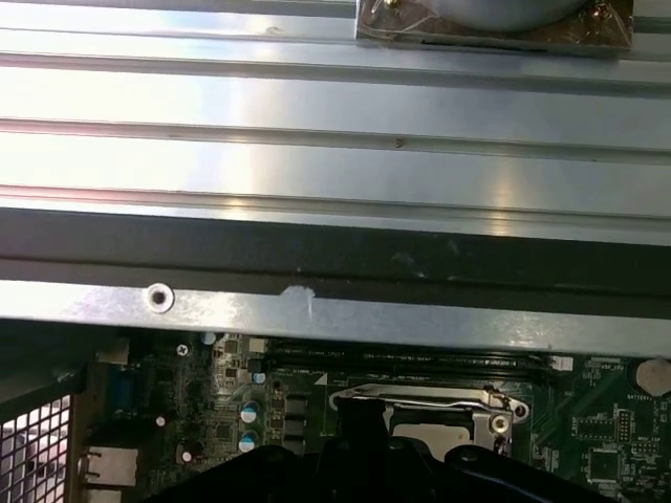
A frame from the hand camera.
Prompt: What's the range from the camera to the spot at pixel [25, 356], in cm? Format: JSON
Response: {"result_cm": 12.4}

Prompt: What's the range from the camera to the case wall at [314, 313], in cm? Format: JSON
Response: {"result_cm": 6.8}

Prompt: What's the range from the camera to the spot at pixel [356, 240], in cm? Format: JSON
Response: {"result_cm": 6.7}

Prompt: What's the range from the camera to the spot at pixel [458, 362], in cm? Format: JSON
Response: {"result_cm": 21.4}

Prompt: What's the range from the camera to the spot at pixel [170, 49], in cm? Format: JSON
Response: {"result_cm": 17.3}

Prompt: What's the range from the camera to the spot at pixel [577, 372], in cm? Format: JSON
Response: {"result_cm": 21.4}

